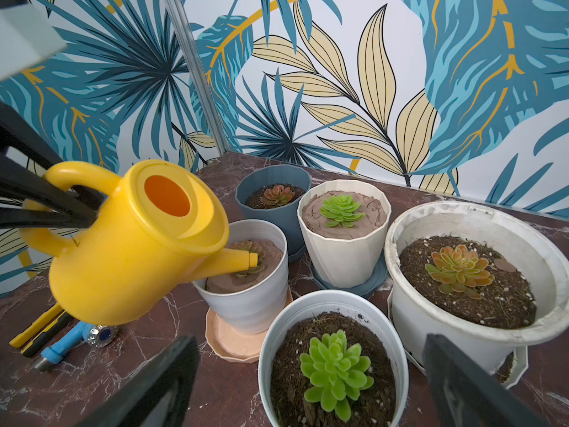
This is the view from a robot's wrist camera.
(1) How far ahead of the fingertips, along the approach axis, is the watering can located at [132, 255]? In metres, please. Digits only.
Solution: 0.084
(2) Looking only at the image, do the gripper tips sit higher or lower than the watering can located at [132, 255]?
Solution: lower
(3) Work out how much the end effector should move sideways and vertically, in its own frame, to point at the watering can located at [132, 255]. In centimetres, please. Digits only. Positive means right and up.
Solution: (-13.5, -2.2)
